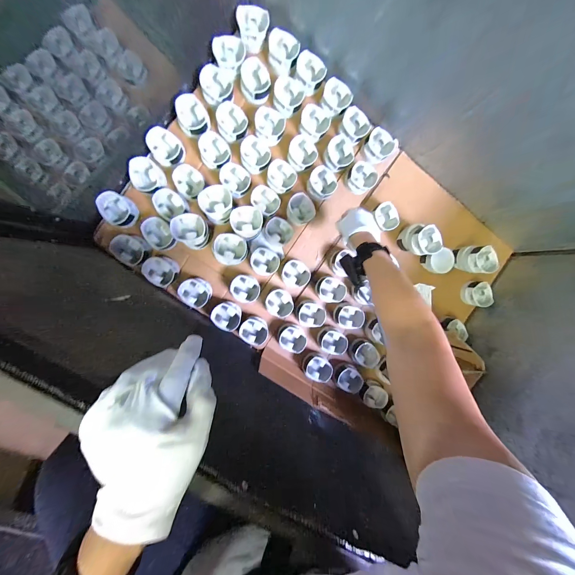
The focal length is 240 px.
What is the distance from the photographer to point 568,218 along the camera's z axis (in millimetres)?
589

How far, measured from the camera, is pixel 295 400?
638 millimetres

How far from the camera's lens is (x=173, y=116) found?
2.036 feet

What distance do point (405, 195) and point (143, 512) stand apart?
862 millimetres

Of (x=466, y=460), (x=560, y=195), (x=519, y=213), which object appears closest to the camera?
(x=466, y=460)

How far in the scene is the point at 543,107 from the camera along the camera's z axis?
46.2 cm

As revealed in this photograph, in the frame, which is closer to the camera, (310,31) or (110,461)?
(110,461)

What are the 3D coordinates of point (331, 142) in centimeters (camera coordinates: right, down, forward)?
(11.8, -39.0, 65.6)

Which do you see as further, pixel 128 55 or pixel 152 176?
pixel 128 55

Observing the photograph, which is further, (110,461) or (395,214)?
(395,214)

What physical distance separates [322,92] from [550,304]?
0.788 meters

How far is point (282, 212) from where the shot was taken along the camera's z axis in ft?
2.249

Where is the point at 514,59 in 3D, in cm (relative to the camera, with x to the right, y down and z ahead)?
(40.5, -40.8, 43.5)

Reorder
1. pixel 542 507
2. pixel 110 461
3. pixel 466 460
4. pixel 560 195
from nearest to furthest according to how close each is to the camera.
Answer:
pixel 542 507, pixel 466 460, pixel 110 461, pixel 560 195

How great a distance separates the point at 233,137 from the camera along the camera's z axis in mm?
628

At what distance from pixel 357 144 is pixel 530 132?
0.361 metres

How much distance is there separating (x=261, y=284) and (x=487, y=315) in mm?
674

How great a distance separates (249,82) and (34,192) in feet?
2.249

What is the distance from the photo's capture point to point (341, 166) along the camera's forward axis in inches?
25.81

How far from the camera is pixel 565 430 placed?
1.563ft

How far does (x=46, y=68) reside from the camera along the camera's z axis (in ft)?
2.305

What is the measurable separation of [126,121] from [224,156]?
39.9cm

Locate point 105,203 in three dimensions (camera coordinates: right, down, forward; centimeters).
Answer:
(-43.6, -20.1, 58.3)
